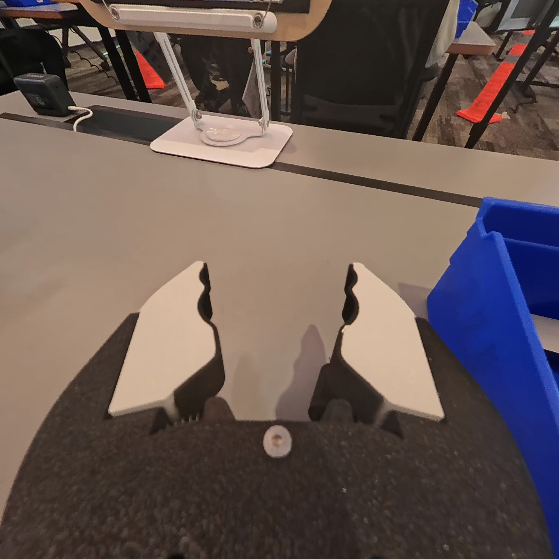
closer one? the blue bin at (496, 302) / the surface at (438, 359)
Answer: Between the blue bin at (496, 302) and the surface at (438, 359), the one more in the foreground is the surface at (438, 359).
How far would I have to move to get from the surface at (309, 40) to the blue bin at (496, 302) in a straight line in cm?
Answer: The straight-line distance between the surface at (309, 40) and the blue bin at (496, 302) is 112.5 centimeters.
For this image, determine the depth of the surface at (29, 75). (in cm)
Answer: The surface at (29, 75) sits 46.2 centimeters from the camera.
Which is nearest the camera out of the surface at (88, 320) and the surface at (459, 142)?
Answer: Looking at the surface at (88, 320) and the surface at (459, 142), what sits nearer the lens is the surface at (88, 320).
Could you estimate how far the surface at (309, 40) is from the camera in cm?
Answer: From the look of it, the surface at (309, 40) is 84.0 centimeters from the camera.
